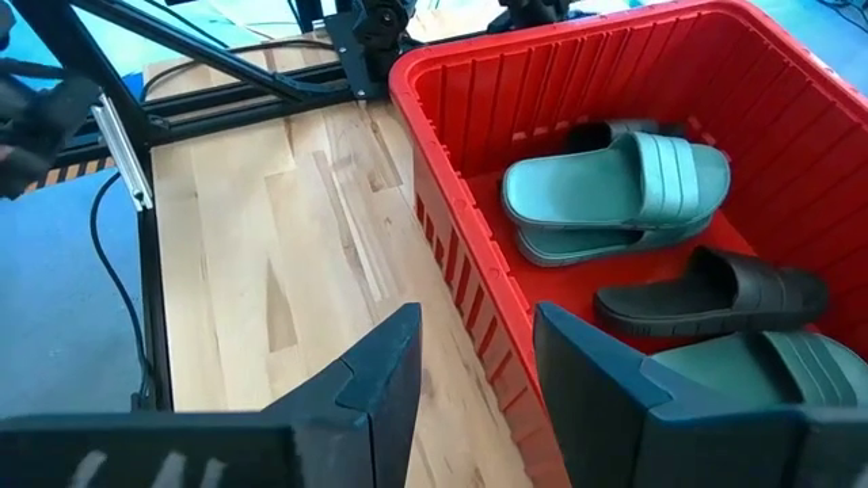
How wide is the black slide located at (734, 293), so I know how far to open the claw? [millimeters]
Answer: ~96 millimeters
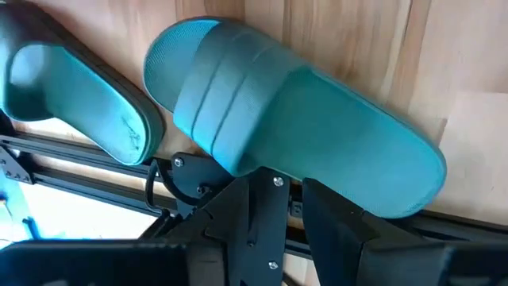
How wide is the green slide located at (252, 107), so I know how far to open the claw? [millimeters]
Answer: ~94 millimeters
